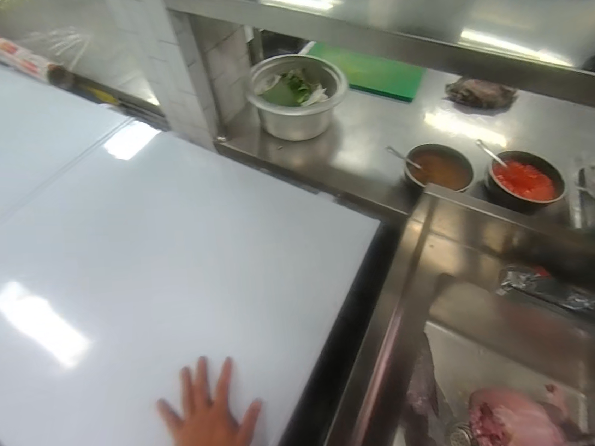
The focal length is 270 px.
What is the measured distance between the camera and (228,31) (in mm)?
769

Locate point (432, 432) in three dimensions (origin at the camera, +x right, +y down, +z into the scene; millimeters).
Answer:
(339, 527, 688)

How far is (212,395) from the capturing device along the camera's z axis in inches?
18.31

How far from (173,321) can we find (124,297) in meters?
0.199

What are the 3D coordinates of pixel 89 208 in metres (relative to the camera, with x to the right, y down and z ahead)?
(-0.661, -0.048, 0.870)

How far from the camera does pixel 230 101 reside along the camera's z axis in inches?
34.99

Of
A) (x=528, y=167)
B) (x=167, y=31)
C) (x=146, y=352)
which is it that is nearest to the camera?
(x=167, y=31)

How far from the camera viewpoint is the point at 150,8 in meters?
0.591

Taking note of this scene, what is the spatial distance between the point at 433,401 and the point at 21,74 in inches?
70.60

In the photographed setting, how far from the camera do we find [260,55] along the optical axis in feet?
2.883

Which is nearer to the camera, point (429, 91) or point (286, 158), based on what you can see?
point (286, 158)

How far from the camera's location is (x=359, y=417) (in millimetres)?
461

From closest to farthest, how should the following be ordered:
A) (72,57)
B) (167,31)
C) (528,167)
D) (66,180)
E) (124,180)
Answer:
(167,31) → (528,167) → (66,180) → (124,180) → (72,57)

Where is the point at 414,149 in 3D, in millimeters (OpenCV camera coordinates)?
(312, -196, 727)

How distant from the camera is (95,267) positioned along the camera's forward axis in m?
0.918

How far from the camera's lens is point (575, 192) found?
0.650m

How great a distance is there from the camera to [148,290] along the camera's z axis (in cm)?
99.8

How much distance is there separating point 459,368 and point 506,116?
0.885 m

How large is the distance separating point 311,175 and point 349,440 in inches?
24.99

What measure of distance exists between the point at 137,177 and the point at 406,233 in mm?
890

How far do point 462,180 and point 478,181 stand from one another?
0.283 feet

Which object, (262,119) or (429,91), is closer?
(262,119)
